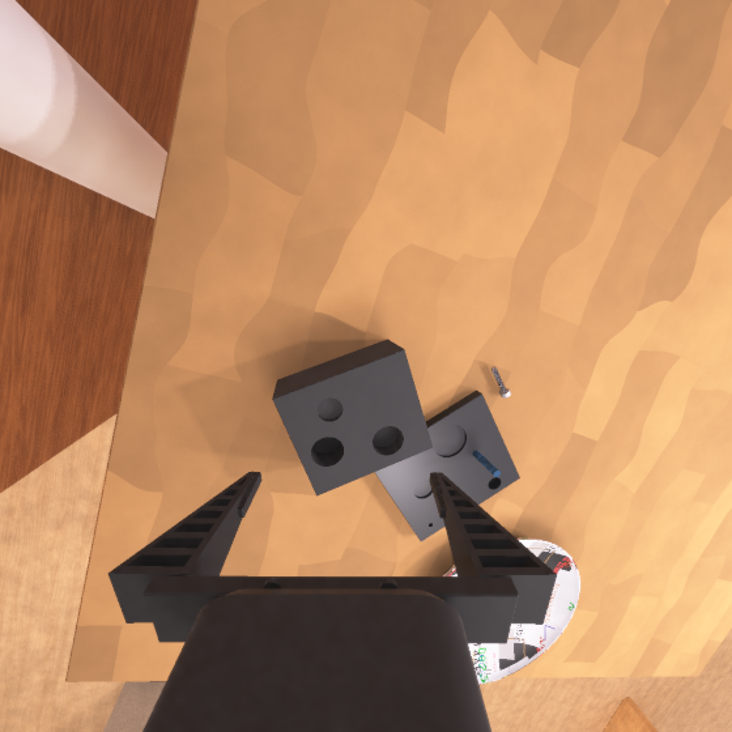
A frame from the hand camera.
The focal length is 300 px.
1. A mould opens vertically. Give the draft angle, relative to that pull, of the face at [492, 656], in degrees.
68 deg
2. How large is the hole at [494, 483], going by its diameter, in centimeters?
1.4 centimeters
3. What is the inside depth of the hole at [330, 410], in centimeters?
0.4 centimeters
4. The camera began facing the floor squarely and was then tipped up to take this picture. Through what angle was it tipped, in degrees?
19 deg
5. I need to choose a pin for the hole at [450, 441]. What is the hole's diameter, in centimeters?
3.5 centimeters
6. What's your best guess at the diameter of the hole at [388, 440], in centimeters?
2.5 centimeters
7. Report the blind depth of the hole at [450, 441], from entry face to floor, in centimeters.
0.3 centimeters
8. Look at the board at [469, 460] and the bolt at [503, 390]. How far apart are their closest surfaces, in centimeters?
1.8 centimeters
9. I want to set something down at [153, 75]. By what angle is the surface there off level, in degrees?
90 deg
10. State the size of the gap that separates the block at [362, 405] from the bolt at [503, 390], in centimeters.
8.5 centimeters
